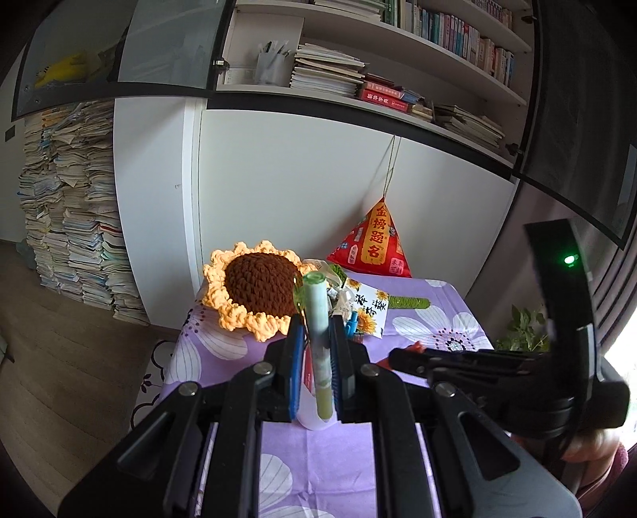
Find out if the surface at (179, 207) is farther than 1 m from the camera No.
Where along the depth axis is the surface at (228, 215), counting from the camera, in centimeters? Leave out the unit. 64.9
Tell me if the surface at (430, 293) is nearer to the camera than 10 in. No.
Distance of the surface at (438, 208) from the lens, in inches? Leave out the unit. 27.6
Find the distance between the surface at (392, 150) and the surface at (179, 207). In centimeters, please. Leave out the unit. 58.6
